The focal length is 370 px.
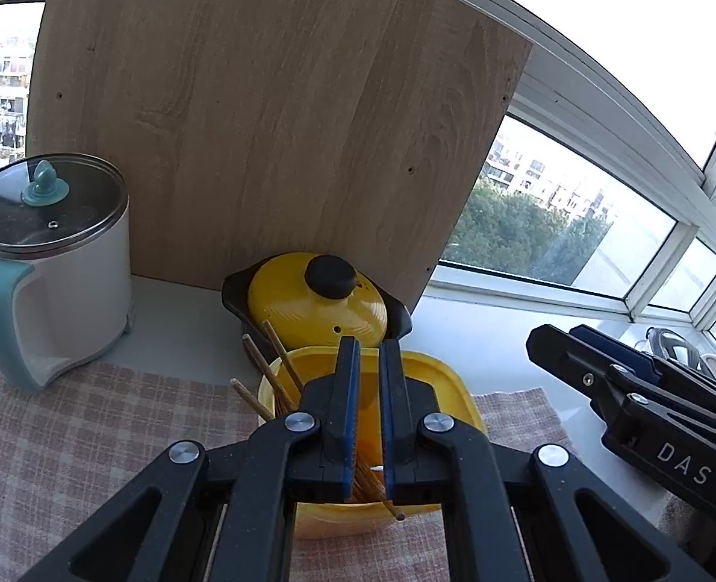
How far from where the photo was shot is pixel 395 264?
48.2 cm

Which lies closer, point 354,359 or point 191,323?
point 354,359

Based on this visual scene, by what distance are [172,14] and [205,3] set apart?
0.034 meters

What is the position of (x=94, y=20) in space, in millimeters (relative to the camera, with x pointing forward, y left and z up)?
(224, 271, 261)

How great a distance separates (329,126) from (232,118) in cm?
10.2

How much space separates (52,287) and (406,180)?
0.377 m

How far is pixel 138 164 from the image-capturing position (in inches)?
13.09

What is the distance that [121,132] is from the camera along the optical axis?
307 millimetres

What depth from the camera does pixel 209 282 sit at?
0.441 meters

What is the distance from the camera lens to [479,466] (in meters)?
0.067

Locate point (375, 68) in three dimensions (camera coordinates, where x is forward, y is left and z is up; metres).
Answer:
(0.329, -0.017, 0.224)

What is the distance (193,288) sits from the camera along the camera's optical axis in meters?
0.435

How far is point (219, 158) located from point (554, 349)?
0.351m

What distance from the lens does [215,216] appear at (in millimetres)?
391

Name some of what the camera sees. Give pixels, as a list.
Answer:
- pink checked cloth [35,447]

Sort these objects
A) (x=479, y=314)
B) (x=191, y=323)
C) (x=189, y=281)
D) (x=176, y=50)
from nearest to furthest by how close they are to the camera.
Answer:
(x=176, y=50) < (x=191, y=323) < (x=189, y=281) < (x=479, y=314)

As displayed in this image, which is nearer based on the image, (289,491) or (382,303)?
(289,491)

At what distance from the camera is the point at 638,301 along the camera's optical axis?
85.4cm
